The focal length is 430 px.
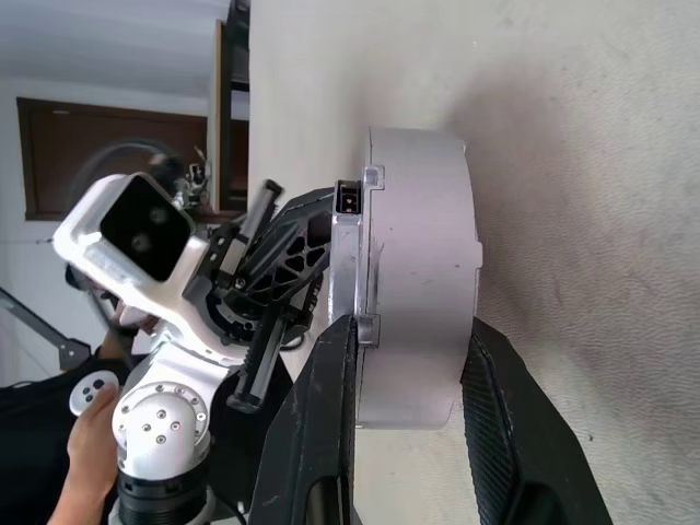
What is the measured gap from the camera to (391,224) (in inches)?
3.49

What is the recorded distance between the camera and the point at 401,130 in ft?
0.354

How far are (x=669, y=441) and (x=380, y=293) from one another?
64 mm

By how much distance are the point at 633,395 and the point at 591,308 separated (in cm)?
2.0

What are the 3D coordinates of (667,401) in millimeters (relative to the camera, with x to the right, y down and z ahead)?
(63, 28, 84)

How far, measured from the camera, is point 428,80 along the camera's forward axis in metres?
0.166

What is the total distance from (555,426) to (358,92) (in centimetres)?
20.2

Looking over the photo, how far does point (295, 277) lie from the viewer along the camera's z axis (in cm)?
17.5

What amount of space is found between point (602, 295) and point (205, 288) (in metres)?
0.146

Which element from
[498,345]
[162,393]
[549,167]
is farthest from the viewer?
[162,393]

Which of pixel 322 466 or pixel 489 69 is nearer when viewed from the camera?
pixel 322 466

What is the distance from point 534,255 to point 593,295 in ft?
0.065

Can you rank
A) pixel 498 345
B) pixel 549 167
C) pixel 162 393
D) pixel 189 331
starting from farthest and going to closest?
pixel 162 393 > pixel 189 331 > pixel 549 167 > pixel 498 345

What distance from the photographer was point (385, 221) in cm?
8.9

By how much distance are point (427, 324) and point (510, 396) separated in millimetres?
21

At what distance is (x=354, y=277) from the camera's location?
0.095 m

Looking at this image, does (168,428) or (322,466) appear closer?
(322,466)

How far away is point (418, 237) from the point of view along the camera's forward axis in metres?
0.088

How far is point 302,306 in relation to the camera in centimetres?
19.9

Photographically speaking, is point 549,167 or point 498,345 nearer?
point 498,345

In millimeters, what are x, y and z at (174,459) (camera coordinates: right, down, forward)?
(-105, 122, 262)

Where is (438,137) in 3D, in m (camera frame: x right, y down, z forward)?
(0.023, -0.031, 0.107)

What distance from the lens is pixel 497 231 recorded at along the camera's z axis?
0.130m
